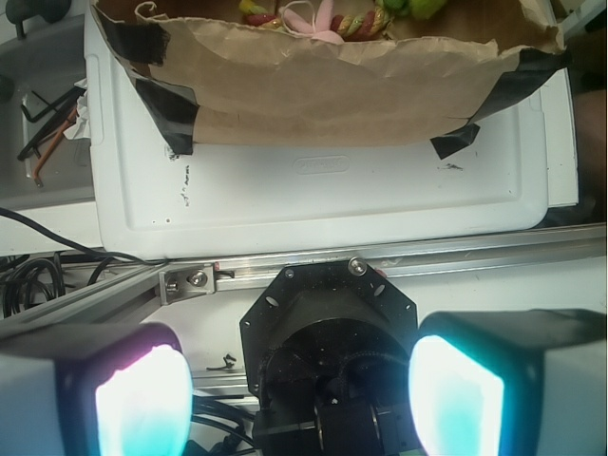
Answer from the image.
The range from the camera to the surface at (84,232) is 0.278 m.
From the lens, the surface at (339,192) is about 0.257 m away.
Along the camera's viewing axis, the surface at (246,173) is 0.259 m out.
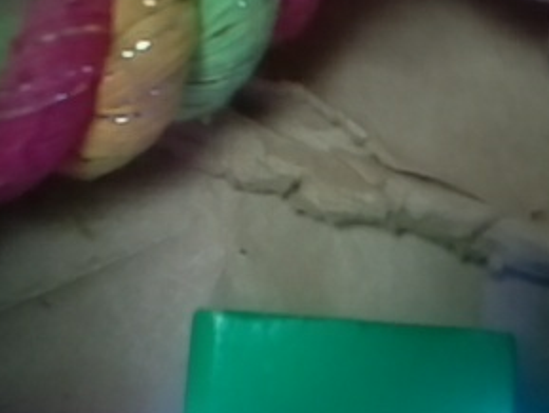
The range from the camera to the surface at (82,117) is 0.065 m.
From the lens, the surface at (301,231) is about 0.083 m away.
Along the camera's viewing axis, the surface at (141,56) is 0.064 m out.
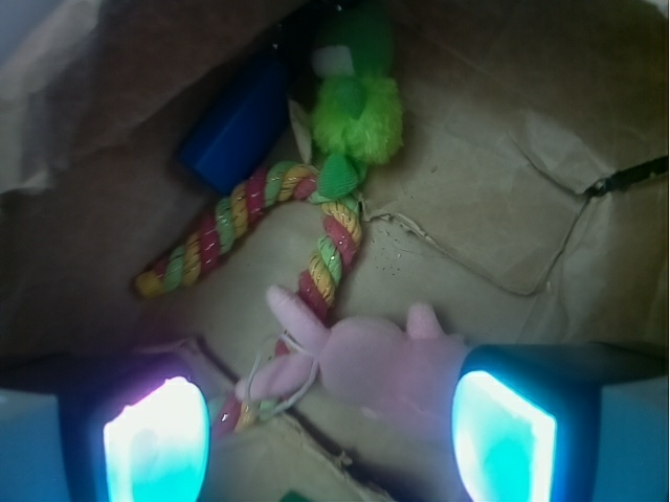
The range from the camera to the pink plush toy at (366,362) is 0.143 m.
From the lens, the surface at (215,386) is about 0.179 m away.
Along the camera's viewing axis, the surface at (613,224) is 0.161 m out.
